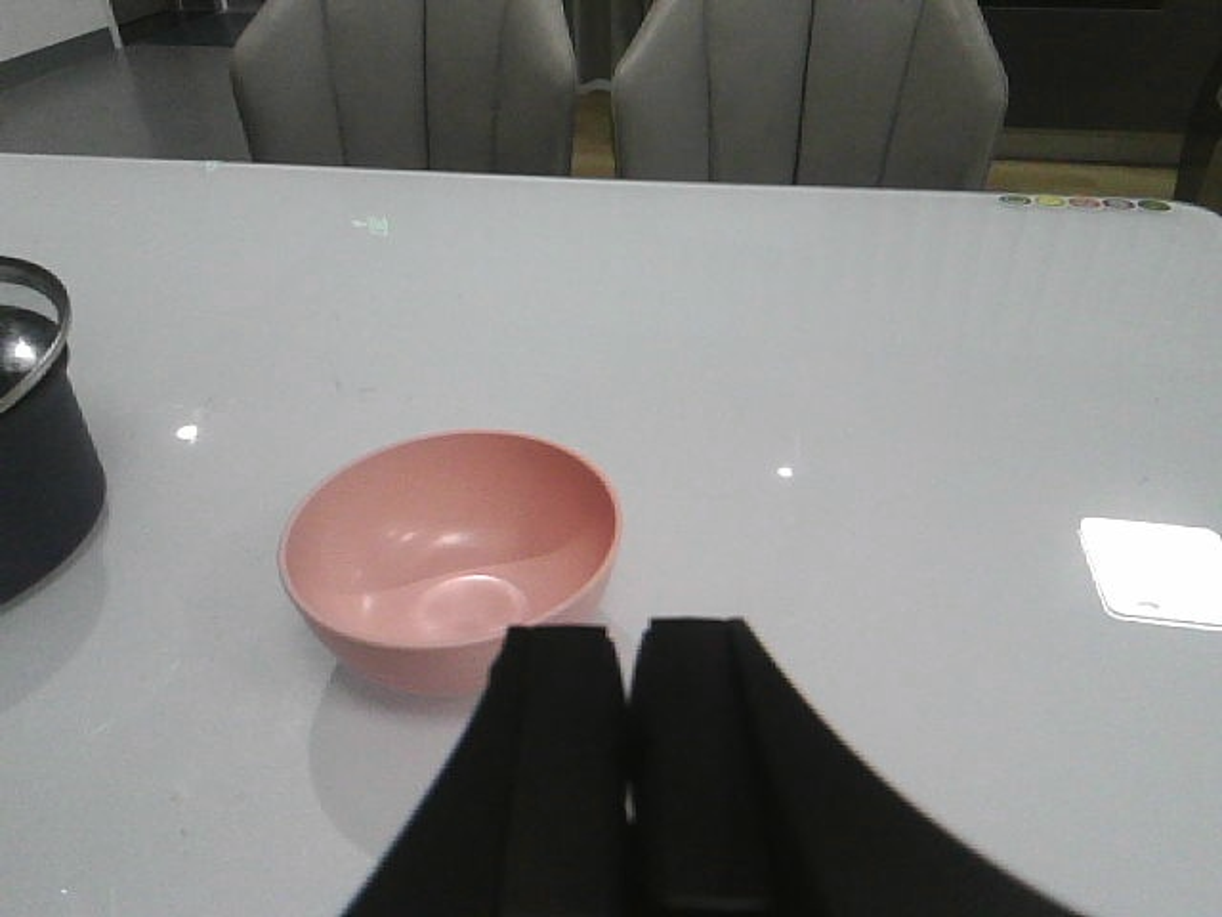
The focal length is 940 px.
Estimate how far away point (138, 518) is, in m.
0.473
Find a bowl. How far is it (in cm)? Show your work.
Pixel: (447, 539)
Edge pixels: (323, 639), (583, 461)
Apparent size = sqrt((583 - 323)^2 + (639 - 461)^2) = 315 px
True size: about 13.0 cm
Depth = focal length * true size / apparent size = 940 * 13.0 / 315 = 38.8 cm
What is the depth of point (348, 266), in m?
0.728
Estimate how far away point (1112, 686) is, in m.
0.378
